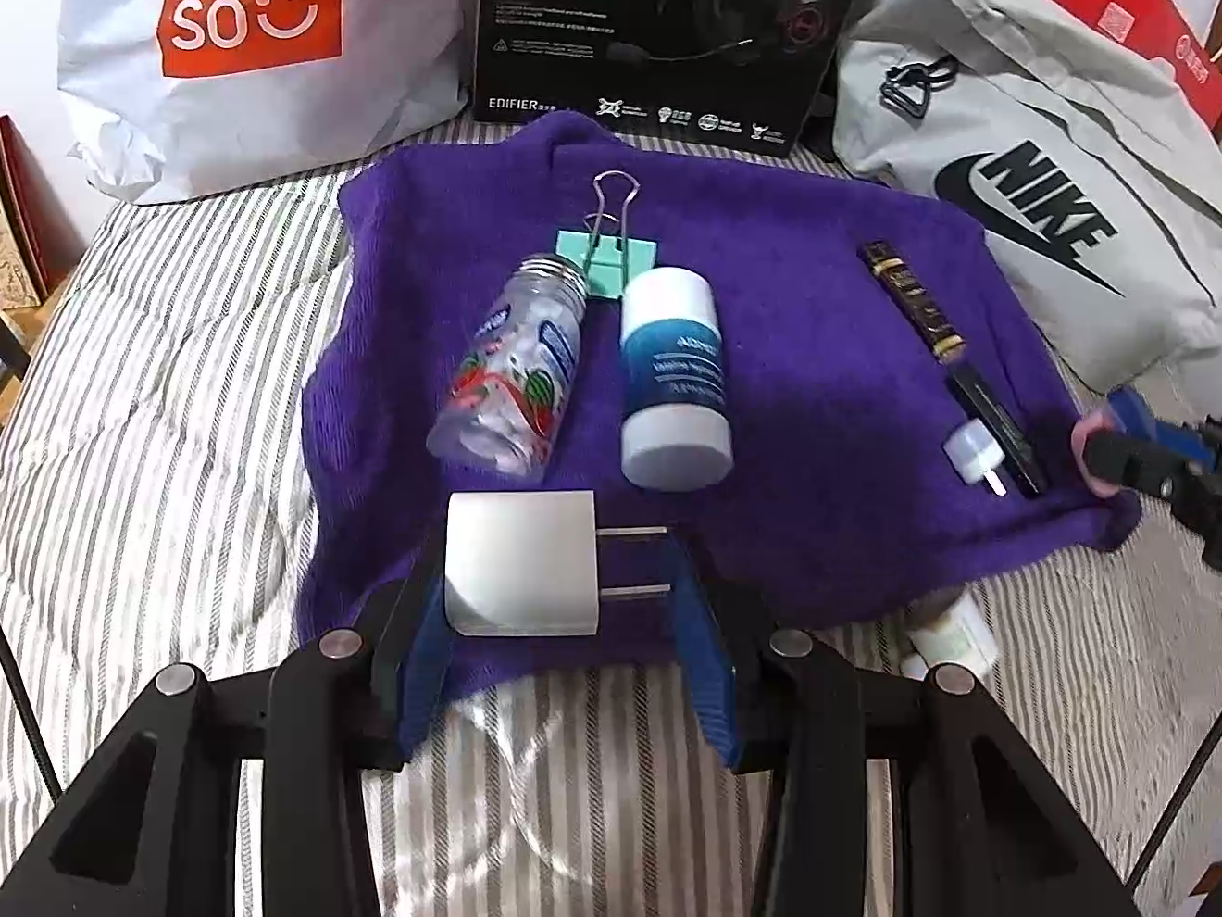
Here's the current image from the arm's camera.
width across the small jar near (677, 434) = 3.3 cm
the small jar near (677, 434) len = 8.1 cm
the small jar near (677, 434) observed depth = 16.9 cm
camera range to the striped bedspread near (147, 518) = 16.8 cm
